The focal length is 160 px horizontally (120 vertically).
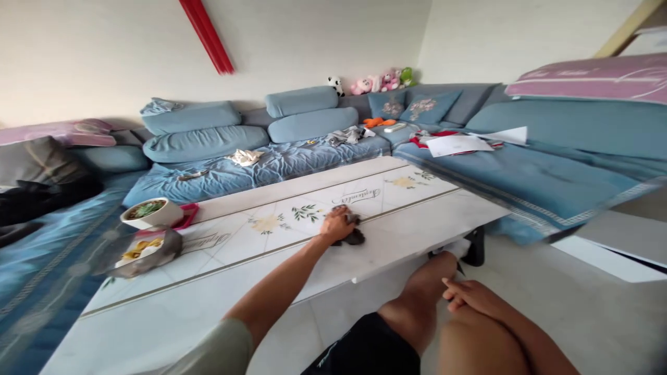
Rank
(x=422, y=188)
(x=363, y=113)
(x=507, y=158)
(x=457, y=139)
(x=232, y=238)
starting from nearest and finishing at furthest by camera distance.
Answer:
1. (x=232, y=238)
2. (x=422, y=188)
3. (x=507, y=158)
4. (x=457, y=139)
5. (x=363, y=113)

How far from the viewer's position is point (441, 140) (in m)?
1.052

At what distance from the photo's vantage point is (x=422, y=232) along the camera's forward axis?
487mm

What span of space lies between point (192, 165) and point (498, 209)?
1.801 m

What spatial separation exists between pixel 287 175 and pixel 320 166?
24.5 centimetres

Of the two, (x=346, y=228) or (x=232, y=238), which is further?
(x=232, y=238)

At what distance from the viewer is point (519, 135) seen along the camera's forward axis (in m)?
0.960

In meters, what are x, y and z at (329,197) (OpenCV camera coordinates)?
(0.016, 0.060, 0.670)

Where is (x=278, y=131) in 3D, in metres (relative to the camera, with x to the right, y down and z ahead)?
(-0.425, -0.651, 1.462)

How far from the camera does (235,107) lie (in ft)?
4.500

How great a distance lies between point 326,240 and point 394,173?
545 millimetres

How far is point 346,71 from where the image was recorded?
4.990 feet

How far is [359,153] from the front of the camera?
3.952 ft

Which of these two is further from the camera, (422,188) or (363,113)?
(363,113)

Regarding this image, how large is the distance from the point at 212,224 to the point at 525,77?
188.1 cm

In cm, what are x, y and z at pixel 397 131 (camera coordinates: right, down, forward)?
(59.5, -60.4, 134.9)

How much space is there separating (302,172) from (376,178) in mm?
568

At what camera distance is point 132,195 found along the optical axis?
3.244ft

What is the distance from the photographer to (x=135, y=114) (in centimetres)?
115.2

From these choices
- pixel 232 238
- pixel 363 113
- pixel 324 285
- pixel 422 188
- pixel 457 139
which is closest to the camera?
pixel 324 285

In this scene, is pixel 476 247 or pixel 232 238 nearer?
pixel 232 238

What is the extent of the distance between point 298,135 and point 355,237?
4.455 ft

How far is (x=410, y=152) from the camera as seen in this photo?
1.159 meters
